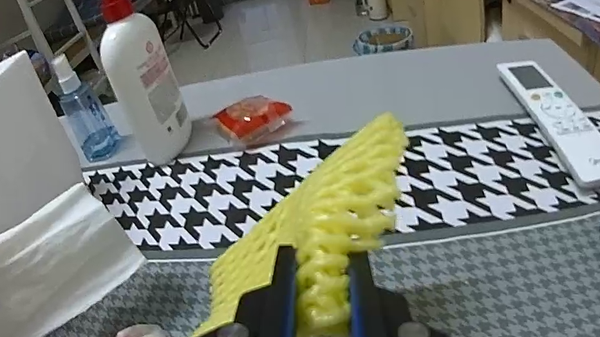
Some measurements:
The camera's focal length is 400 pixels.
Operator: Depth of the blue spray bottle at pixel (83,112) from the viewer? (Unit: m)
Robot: approx. 0.374 m
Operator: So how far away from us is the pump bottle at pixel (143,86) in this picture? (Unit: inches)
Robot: approx. 12.8 in
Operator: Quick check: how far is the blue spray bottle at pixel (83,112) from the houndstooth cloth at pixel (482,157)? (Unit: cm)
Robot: approx. 40.0 cm
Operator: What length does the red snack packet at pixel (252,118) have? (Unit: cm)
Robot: approx. 6.8 cm
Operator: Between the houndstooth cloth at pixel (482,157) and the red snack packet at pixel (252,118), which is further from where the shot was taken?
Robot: the red snack packet
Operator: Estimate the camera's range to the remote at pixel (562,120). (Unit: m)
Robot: approx. 0.288 m
